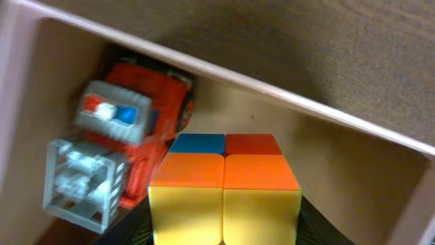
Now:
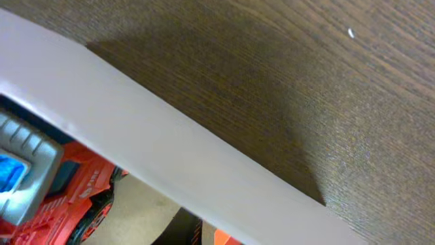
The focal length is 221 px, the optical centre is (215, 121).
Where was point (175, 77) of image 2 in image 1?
[233, 51]
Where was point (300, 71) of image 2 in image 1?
[332, 30]
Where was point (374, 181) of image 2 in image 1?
[407, 111]
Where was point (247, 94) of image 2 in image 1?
[290, 55]
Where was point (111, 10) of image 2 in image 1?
[179, 9]
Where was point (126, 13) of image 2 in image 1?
[190, 9]
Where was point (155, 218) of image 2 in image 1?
hidden
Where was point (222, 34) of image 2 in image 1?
[265, 12]
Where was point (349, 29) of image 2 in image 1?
out of view
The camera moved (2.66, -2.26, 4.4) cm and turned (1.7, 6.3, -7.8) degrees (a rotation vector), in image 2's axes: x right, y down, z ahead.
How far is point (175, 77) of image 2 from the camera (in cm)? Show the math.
Same point in image 1: (233, 51)
Lens distortion: small
Without the rotation = (233, 51) rotated by (-1.7, -6.3, 7.8) degrees = (217, 60)
Disparity in x = 217 − 175 = 42 px
Pixels from centre = 217 − 215 = 2 px
Depth = (focal length × move right − pixels from centre × move ahead) ÷ disparity = (221 × 2.66 − 2 × 4.4) ÷ 42 = (587.86 − 8.8) ÷ 42 = 579.06 ÷ 42 = 13.8 cm
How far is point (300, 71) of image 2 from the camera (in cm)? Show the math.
Same point in image 1: (332, 30)
Lens distortion: small
Without the rotation = (332, 30) rotated by (-1.7, -6.3, 7.8) degrees = (311, 56)
Disparity in y = 56 − 71 = -15 px
Pixels from centre = 56 − 121 = -65 px
Depth = (focal length × move down − pixels from centre × move ahead) ÷ disparity = (221 × (-2.26) − (-65) × 4.4) ÷ (-15) = (-499.46 − (-286)) ÷ (-15) = -213.46 ÷ (-15) = 14.2 cm
